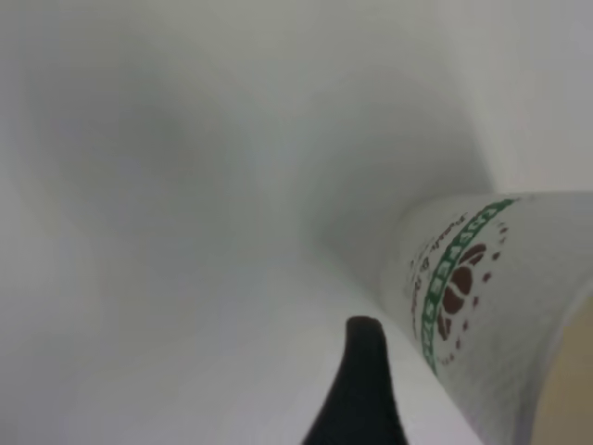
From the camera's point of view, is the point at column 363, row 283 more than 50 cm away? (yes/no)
no
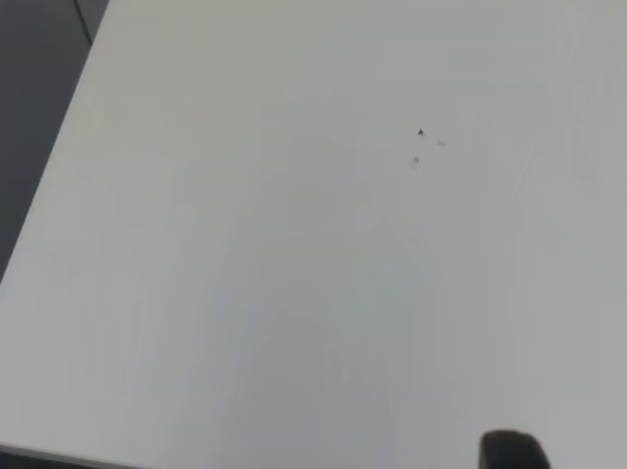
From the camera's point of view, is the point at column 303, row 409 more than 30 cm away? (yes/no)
yes
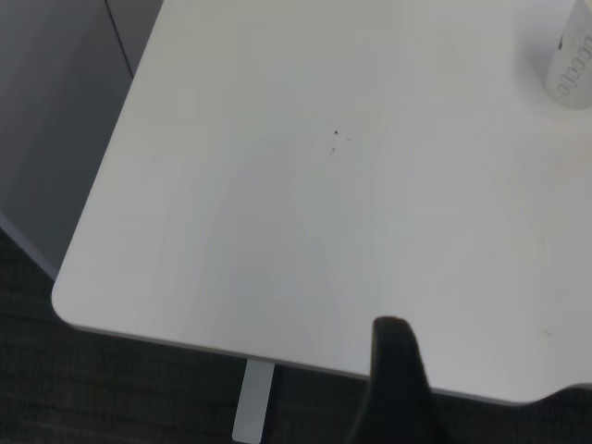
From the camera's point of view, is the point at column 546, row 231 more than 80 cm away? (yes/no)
no
